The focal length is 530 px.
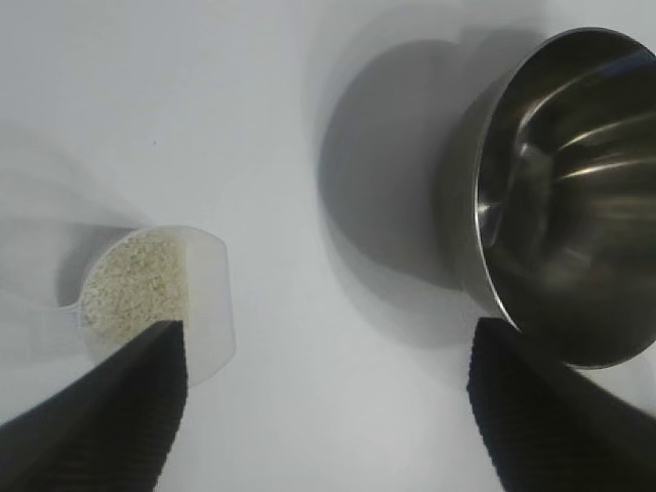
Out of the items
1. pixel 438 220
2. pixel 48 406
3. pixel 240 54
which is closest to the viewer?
pixel 48 406

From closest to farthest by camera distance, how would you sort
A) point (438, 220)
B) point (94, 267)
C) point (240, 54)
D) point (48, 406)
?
point (48, 406), point (94, 267), point (240, 54), point (438, 220)

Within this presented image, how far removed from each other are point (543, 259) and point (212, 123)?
0.260m

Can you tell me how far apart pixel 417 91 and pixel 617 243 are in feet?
0.596

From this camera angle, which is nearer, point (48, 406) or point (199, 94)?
point (48, 406)

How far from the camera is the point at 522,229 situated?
16.05 inches

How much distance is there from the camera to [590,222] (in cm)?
39.5

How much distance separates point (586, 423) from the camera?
78 mm

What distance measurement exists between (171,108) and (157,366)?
0.236 metres

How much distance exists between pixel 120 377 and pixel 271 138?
26.1 centimetres

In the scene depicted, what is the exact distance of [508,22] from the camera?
42.4cm

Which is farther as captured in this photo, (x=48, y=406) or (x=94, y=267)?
(x=94, y=267)

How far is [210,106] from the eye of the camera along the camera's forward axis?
32.0cm

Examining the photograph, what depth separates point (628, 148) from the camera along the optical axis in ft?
1.230

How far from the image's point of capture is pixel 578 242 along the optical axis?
0.397 m

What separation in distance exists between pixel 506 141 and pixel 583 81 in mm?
65

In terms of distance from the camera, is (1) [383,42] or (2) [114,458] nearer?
(2) [114,458]

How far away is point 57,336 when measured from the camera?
28.1 centimetres

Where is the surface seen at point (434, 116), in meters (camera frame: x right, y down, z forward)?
(0.075, -0.087, 0.397)

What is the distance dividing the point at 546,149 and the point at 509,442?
1.113ft

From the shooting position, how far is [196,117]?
316 mm

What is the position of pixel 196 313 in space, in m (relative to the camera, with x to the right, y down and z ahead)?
(-0.082, 0.048, 0.316)

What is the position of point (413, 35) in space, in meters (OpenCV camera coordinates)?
(0.058, -0.144, 0.389)
